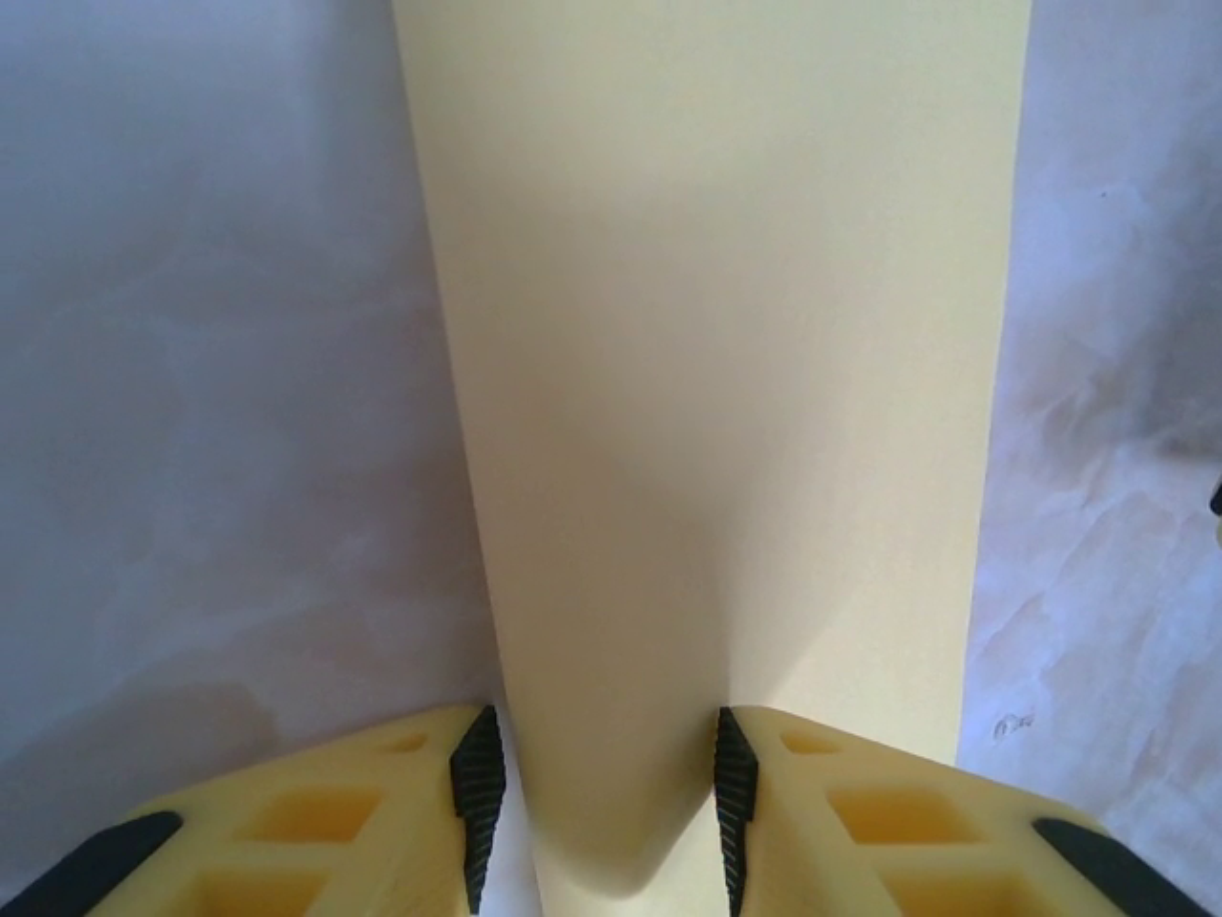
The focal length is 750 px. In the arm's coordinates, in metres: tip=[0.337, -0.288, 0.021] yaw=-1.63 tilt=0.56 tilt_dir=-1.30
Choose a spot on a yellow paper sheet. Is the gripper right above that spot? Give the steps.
Yellow paper sheet: pixel (718, 220)
Spot straight below the gripper: (585, 719)
Error right in the image ≈ 0.016 m
Error up in the image ≈ 0.062 m
Image right, in the arm's axes = (cos(yaw), sin(yaw)) = (cos(-1.63), sin(-1.63)) = (-0.059, -0.998)
Image up, in the arm's axes = (-sin(yaw), cos(yaw)) = (0.998, -0.059)
Move = error right × image right + error up × image up = 0.016 × (-0.059, -0.998) + 0.062 × (0.998, -0.059) = (0.061, -0.020) m
New position = tip + move = (0.337, -0.288) + (0.061, -0.020) = (0.398, -0.308) m
Distance to move = √(0.061² + (-0.020)²) = 0.064 m
Lined up (within 0.02 m)? 0.064 ≥ 0.02, so no
